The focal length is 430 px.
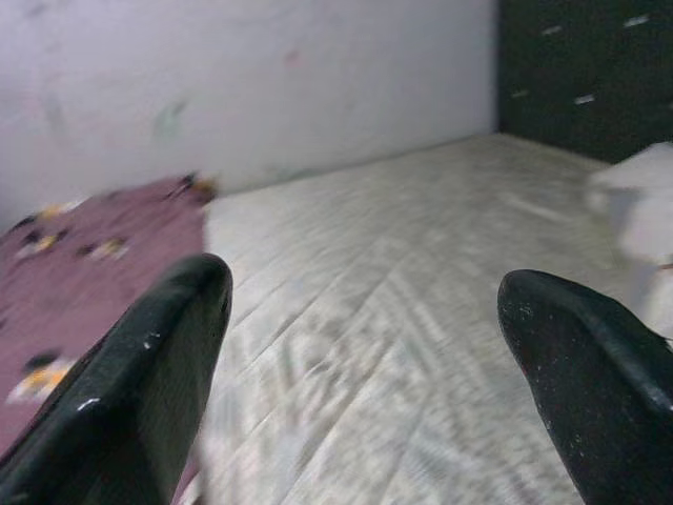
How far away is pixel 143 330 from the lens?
67mm

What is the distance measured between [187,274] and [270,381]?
585 mm

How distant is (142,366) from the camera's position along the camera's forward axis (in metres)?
0.06

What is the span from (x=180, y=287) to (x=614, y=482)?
7.8 cm

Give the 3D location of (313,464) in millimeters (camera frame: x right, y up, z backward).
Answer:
(-29, -248, -505)

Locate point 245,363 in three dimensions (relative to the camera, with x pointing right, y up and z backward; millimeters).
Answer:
(-148, -174, -681)

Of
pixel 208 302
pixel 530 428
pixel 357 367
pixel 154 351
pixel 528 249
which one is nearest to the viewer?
pixel 154 351

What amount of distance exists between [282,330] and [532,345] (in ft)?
2.21

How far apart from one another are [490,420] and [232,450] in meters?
0.32

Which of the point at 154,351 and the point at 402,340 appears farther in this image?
the point at 402,340

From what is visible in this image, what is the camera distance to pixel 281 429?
0.56 m

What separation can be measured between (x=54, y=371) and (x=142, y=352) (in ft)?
2.67

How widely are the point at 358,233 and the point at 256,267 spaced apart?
25.0 cm

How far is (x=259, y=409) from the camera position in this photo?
23.35 inches

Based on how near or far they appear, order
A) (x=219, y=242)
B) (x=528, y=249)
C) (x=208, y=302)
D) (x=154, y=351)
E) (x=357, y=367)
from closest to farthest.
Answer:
(x=154, y=351)
(x=208, y=302)
(x=357, y=367)
(x=528, y=249)
(x=219, y=242)

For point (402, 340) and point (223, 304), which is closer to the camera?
point (223, 304)

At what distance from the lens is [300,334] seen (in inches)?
28.46

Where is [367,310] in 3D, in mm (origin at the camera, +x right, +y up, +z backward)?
(50, -100, -749)

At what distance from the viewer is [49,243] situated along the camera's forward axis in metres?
1.16

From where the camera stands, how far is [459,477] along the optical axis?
461mm

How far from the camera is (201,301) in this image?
8.2cm

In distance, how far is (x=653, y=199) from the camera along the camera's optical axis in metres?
0.66

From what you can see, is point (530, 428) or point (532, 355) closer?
point (532, 355)
